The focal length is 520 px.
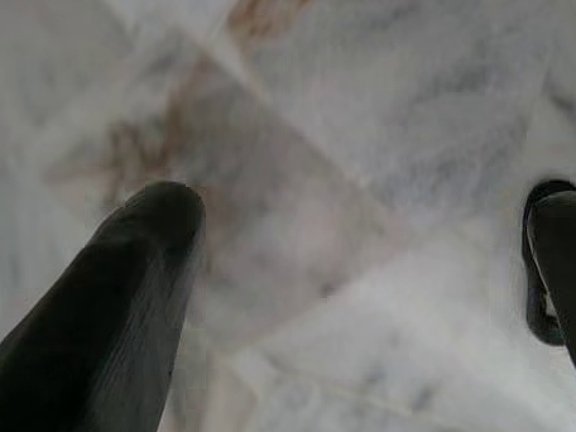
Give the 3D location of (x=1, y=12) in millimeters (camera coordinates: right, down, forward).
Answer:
(-463, -332, 858)

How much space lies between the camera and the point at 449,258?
61.5 centimetres

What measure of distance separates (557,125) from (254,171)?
37.2cm

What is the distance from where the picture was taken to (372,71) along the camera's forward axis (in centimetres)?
60.9

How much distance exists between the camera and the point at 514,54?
55.7 centimetres

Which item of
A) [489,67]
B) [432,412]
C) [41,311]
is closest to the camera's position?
[41,311]

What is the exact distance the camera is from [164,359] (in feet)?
0.27

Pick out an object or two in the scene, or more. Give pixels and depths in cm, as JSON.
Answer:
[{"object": "marble floor", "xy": [340, 73], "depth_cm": 62.1}]

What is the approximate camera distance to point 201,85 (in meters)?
0.68

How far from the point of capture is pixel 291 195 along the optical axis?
66.4 centimetres

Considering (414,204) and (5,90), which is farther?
(5,90)

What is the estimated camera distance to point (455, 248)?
2.003ft

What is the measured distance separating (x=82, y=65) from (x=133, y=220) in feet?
2.57

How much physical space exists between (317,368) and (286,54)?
40.8 centimetres

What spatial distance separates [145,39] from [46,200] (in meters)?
0.32

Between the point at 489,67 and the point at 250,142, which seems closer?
the point at 489,67

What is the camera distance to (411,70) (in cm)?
59.5

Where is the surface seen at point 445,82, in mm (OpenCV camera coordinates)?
(186, -157, 585)
